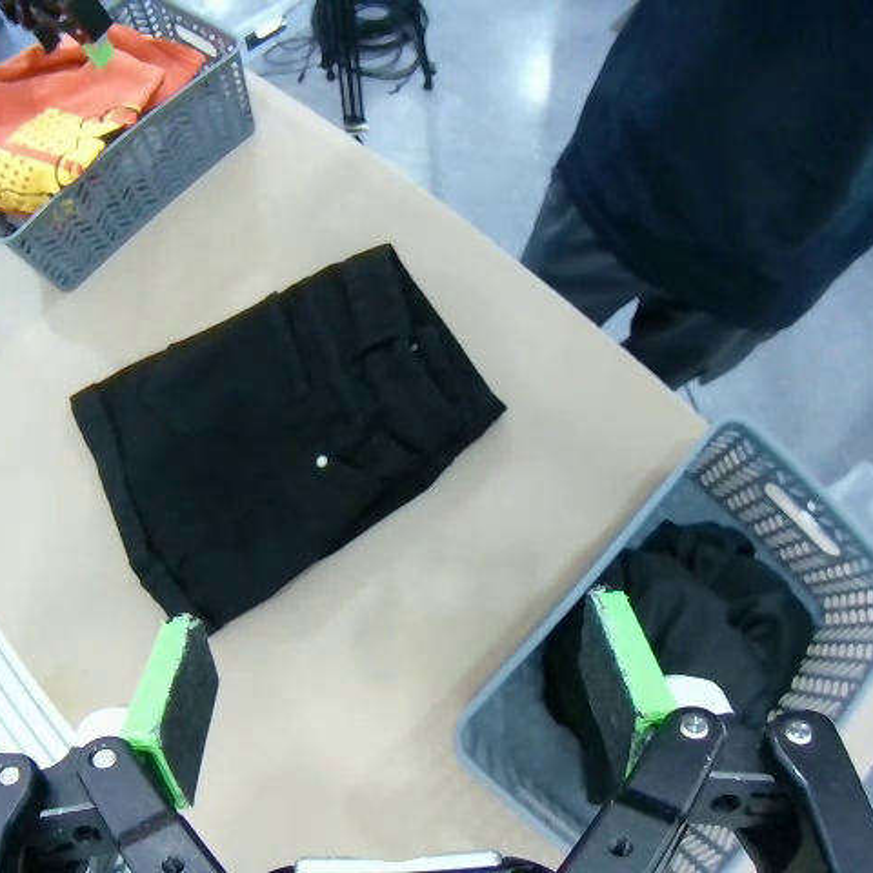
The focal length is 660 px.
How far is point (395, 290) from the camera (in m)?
0.548
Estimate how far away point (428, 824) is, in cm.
48.0
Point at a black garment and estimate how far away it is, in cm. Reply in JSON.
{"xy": [721, 619], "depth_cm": 40.1}
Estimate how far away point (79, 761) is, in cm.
9.0
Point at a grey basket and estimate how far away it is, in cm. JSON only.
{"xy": [741, 482], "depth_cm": 48.7}
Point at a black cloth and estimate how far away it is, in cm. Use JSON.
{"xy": [255, 444], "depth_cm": 52.5}
